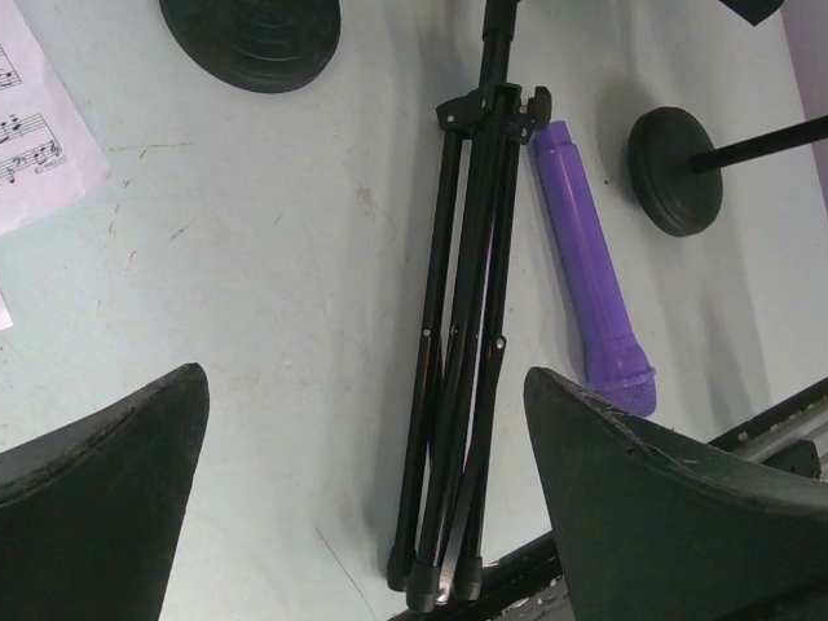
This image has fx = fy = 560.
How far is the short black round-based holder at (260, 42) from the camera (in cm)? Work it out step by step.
True size: about 9.4 cm
Edges: (183, 46), (335, 46)
Size in the image = 335 - 183 = 152 px
Distance = focal length * true size / size in the image = 560 * 9.4 / 152 = 34.6 cm
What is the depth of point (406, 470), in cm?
34.4
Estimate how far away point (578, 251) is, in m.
0.42
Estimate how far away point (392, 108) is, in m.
0.39
